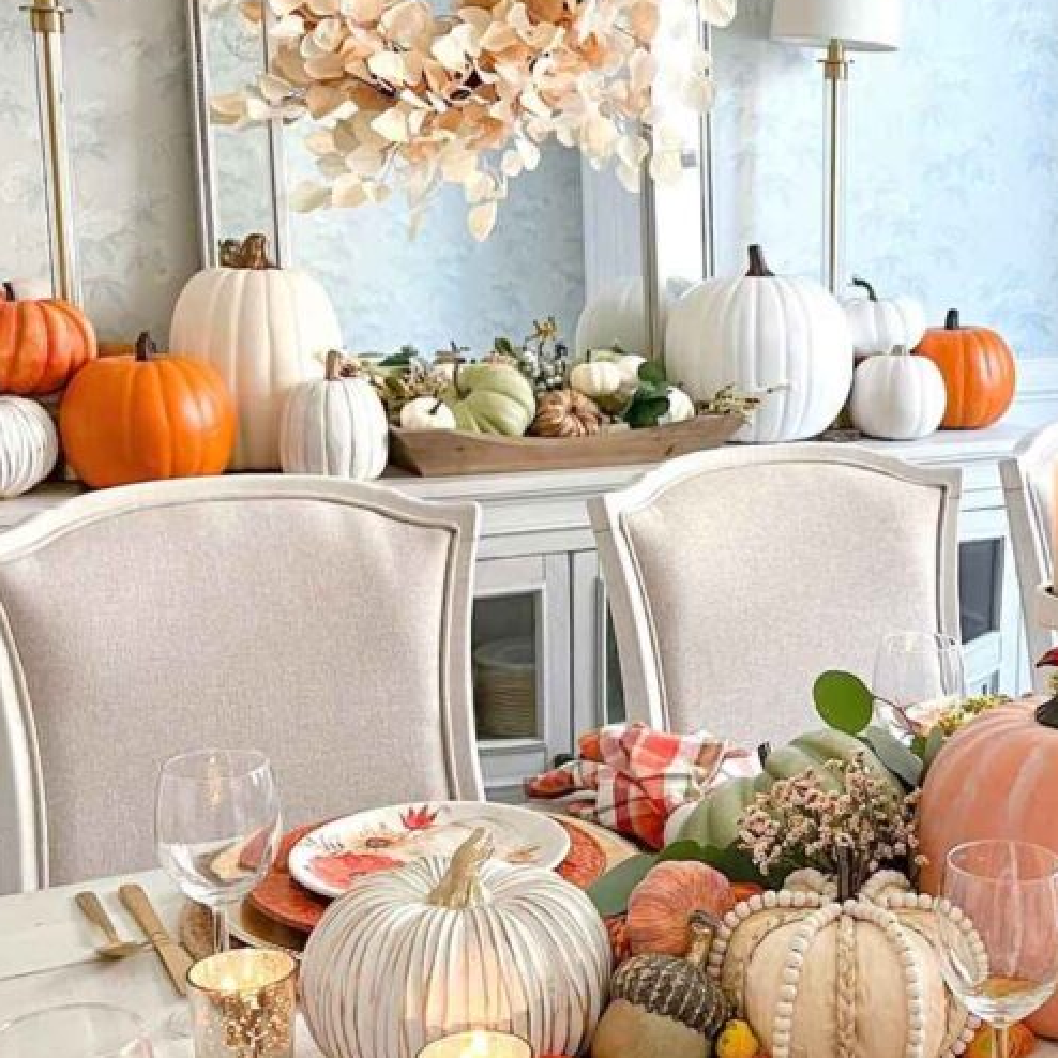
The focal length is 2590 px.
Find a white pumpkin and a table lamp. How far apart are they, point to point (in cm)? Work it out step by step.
White pumpkin: at (450, 964), depth: about 151.9 cm
Table lamp: at (840, 13), depth: about 377.9 cm
Offset in the image plane: about 108.3 cm
Depth offset = 377.9 - 151.9 = 226.0 cm
Distance = sqrt(offset in the image plane^2 + depth offset^2) = sqrt(108.3^2 + 226.0^2) = 250.6 cm
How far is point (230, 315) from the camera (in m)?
3.303
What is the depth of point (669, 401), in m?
3.580
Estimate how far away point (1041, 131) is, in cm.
438.4
